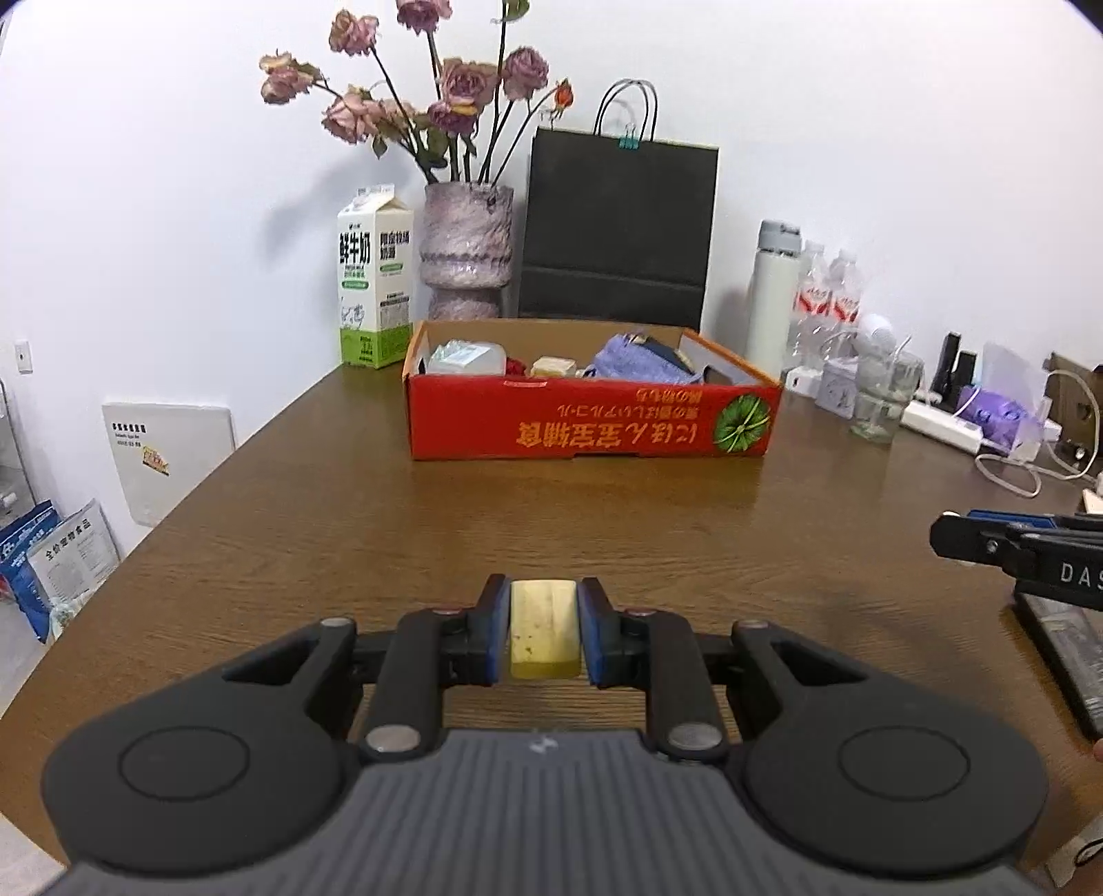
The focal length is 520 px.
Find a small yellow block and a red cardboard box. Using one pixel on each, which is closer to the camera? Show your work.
Small yellow block: pixel (544, 628), depth ≈ 13.1 cm
Red cardboard box: pixel (592, 420), depth ≈ 40.8 cm
Comparison: 13.1 < 40.8
Answer: small yellow block
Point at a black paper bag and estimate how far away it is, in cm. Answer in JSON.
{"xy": [616, 233], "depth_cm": 63.5}
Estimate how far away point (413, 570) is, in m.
0.28
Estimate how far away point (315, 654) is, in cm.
7.8
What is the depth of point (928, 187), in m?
0.64
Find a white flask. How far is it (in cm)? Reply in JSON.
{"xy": [773, 296], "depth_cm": 61.8}
